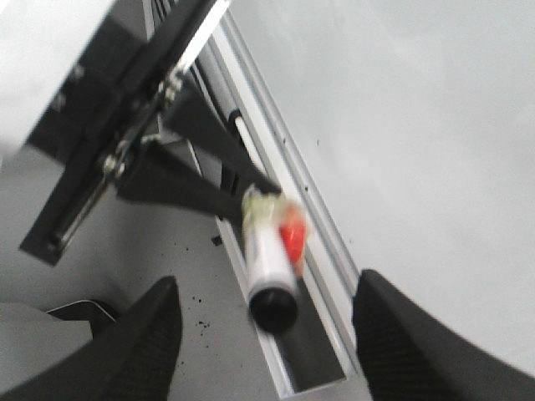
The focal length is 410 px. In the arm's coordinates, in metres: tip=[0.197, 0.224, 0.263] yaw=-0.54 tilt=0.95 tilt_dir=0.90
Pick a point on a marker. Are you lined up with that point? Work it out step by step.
Marker: pixel (268, 267)
Going straight down, the gripper lands at: (273, 302)
Offset right in the image ≈ 0.000 m
Offset up in the image ≈ 0.010 m
Image right, in the arm's axes = (cos(yaw), sin(yaw)) = (cos(-0.54), sin(-0.54)) = (0.858, -0.514)
Image up, in the arm's axes = (-sin(yaw), cos(yaw)) = (0.514, 0.858)
Move = offset right · image right + offset up · image up = 0.000 · (0.858, -0.514) + 0.010 · (0.514, 0.858) = (0.005, 0.009) m
New position = tip + move = (0.197, 0.224) + (0.005, 0.009) = (0.202, 0.233) m
Distance to move = √(0.005² + 0.009²) = 0.010 m
Lined up (within 0.02 m)? 0.010 < 0.02, so yes
